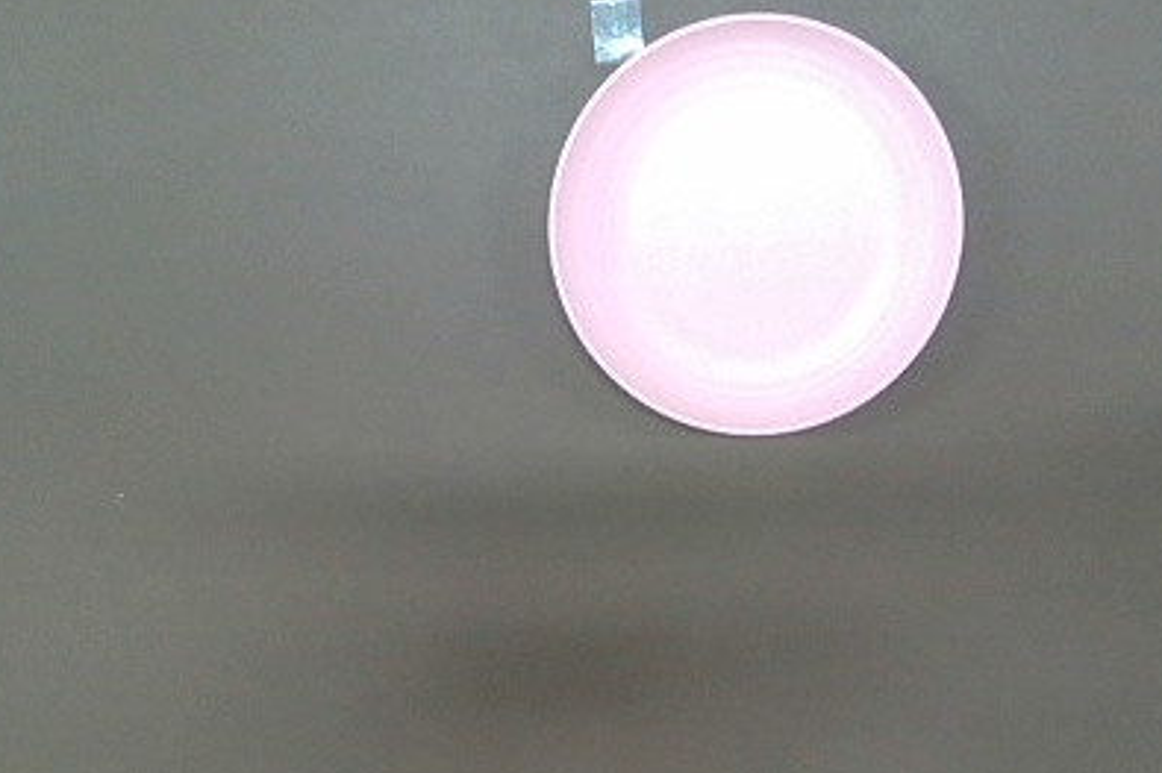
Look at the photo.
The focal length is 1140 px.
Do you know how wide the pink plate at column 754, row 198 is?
0.197 meters
